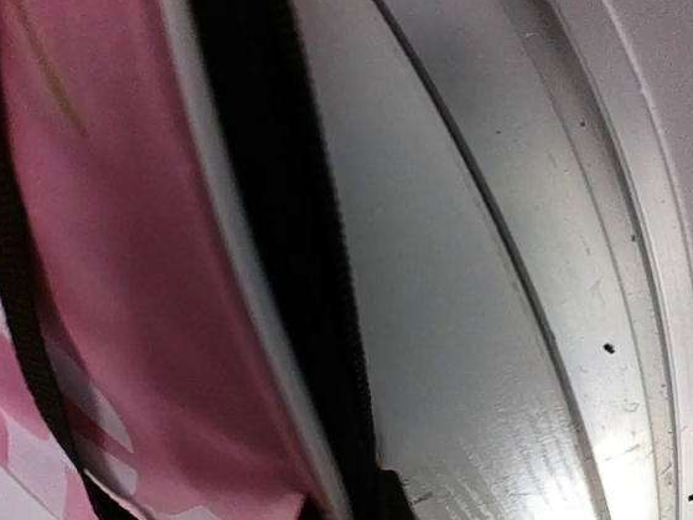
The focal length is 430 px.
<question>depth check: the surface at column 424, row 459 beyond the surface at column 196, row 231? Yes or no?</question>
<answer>yes</answer>
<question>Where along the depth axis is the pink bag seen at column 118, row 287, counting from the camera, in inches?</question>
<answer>That's 3.2 inches.</answer>
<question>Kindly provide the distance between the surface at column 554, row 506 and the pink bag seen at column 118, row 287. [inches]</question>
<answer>That's roughly 5.1 inches.</answer>
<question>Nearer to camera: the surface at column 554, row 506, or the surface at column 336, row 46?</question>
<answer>The surface at column 336, row 46 is nearer.</answer>
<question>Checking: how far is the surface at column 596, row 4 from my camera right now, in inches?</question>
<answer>2.1 inches from the camera.</answer>
